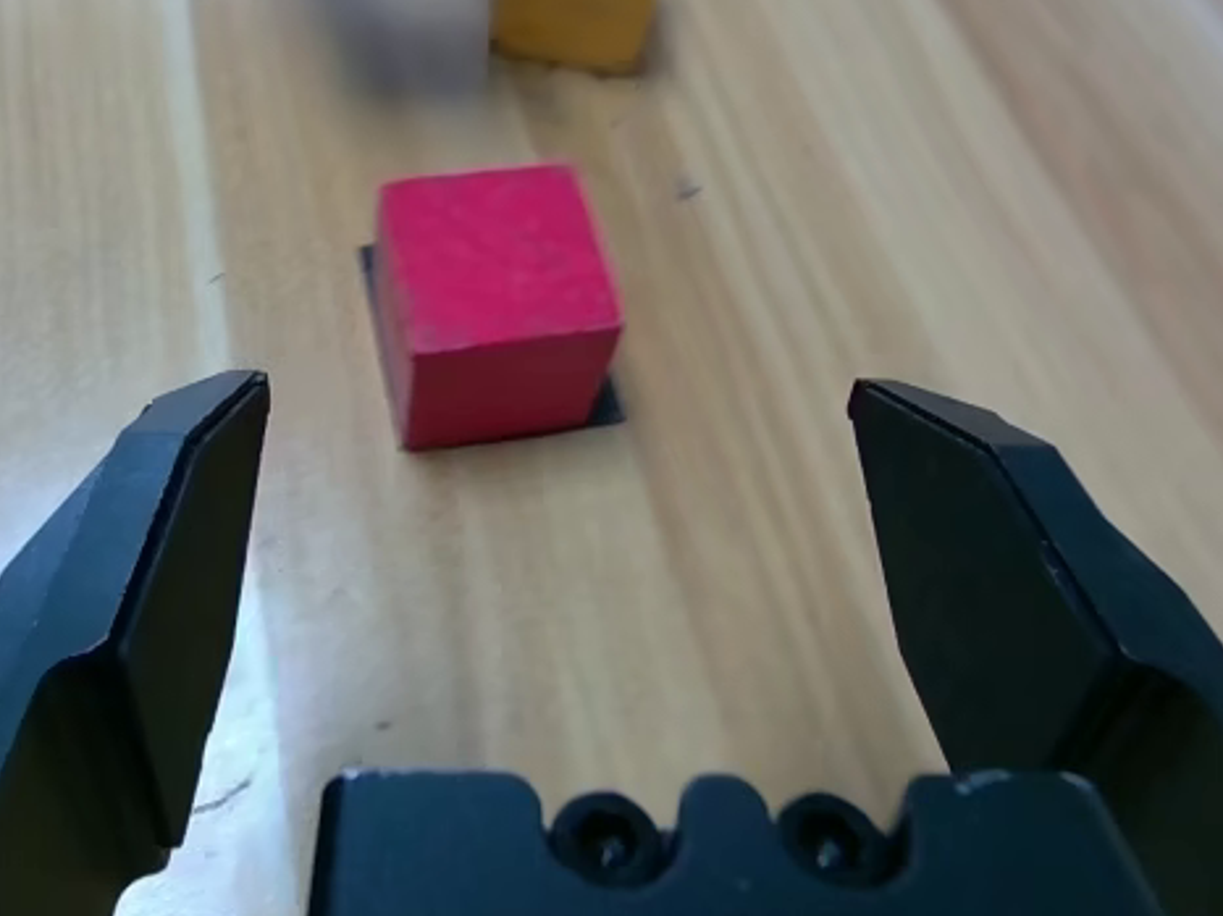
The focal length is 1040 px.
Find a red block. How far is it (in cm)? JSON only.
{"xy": [497, 295], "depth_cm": 19.0}
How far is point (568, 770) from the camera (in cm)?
18.5
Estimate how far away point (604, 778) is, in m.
0.185
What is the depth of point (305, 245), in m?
0.239
